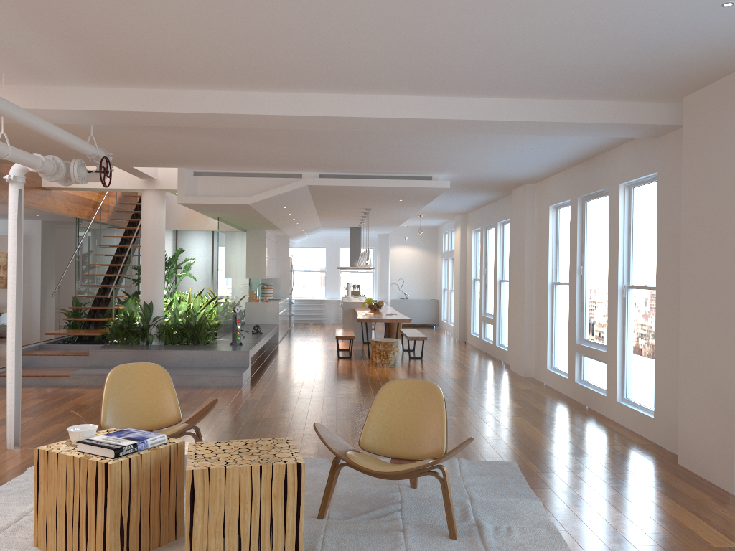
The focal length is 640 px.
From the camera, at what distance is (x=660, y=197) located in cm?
543

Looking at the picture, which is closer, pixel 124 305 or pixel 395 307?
pixel 124 305

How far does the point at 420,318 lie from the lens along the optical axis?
17.1 metres

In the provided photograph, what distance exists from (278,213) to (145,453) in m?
6.96

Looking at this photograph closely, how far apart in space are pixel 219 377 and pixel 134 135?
3180mm

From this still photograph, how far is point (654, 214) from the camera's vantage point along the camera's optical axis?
18.9 feet

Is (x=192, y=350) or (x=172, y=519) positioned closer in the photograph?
(x=172, y=519)

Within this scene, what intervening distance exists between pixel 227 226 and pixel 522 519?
792 centimetres

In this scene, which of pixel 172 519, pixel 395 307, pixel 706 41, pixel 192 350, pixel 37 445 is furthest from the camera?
pixel 395 307

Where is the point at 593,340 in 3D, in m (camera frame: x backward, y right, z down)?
(-7.01, 2.49, 0.72)

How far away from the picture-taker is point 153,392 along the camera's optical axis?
184 inches

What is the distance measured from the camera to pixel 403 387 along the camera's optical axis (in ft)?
13.6

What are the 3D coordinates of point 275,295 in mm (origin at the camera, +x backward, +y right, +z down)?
(-15281, -2197, 474)

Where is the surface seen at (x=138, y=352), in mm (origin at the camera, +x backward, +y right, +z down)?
(-8405, -3028, 1019)

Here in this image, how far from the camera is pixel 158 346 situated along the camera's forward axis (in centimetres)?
887

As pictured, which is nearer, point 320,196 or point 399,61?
point 399,61

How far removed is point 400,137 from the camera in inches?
235

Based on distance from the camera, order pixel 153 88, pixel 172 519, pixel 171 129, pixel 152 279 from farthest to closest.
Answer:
pixel 152 279
pixel 171 129
pixel 153 88
pixel 172 519

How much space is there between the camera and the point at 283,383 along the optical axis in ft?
26.7

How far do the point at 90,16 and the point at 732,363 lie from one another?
14.6 ft

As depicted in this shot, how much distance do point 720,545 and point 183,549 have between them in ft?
9.26

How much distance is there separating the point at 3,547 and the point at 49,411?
346cm

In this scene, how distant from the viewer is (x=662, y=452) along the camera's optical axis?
518 centimetres
